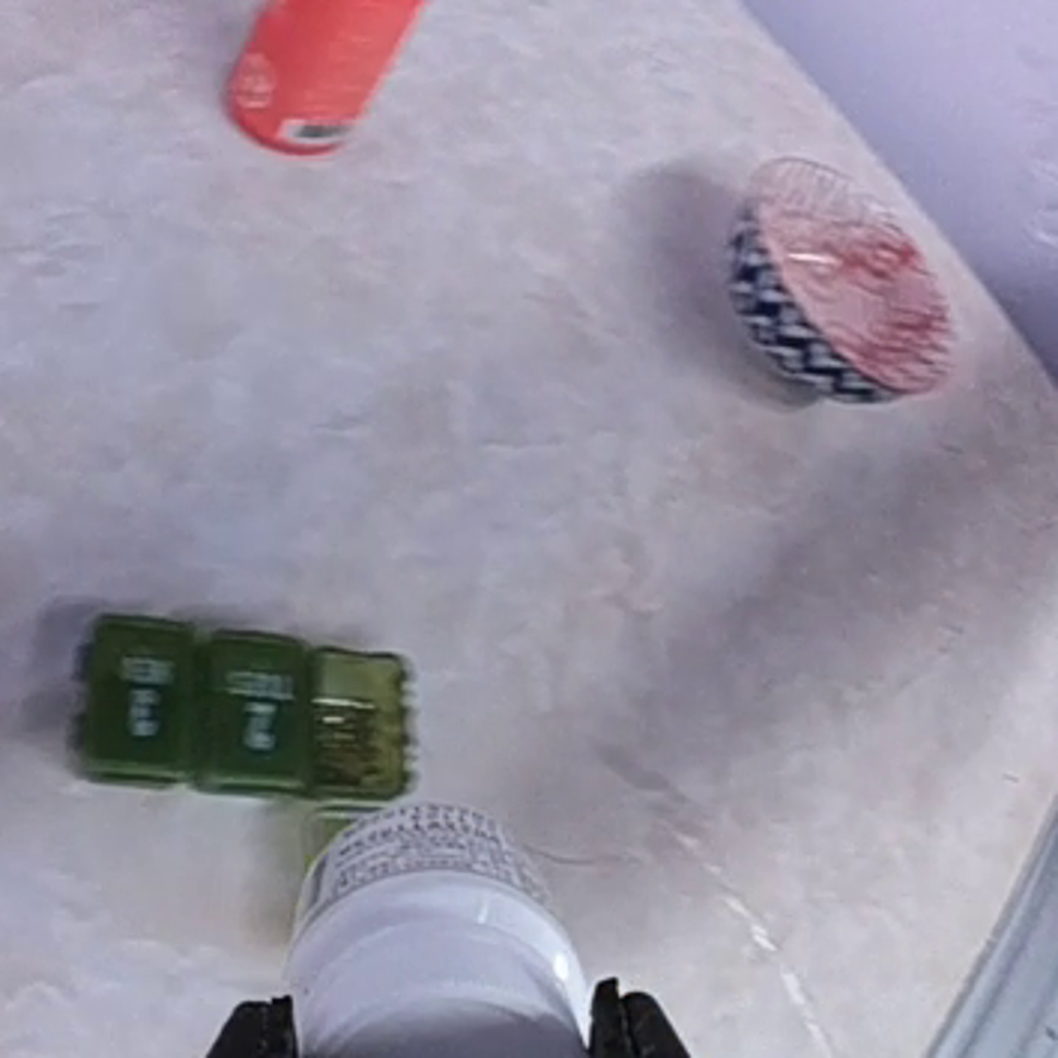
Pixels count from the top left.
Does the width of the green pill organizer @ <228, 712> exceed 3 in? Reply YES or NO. NO
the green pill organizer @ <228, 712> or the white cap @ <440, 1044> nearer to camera The green pill organizer @ <228, 712> and the white cap @ <440, 1044> differ in depth, and the closer of them is the white cap.
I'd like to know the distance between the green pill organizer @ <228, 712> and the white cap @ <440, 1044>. The direct distance between the green pill organizer @ <228, 712> and the white cap @ <440, 1044> works out to 17.8 cm.
